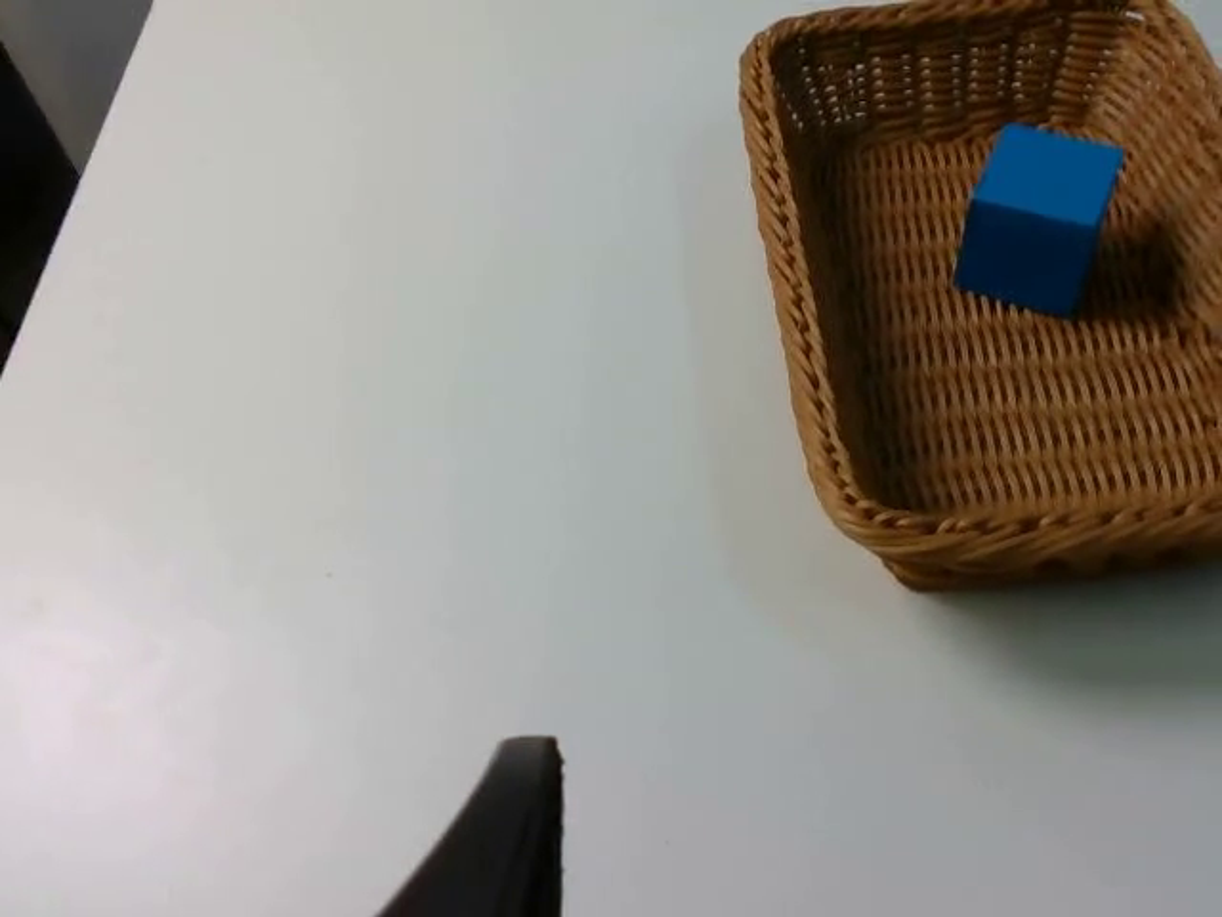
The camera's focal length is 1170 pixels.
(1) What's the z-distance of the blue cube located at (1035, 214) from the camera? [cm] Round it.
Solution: Around 46 cm.
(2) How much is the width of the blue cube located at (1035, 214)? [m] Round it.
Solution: I'd say 0.05 m.
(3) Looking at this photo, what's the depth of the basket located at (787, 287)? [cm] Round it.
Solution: The basket located at (787, 287) sits about 44 cm away.
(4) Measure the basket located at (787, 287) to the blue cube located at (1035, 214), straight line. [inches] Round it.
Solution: Roughly 4 in.
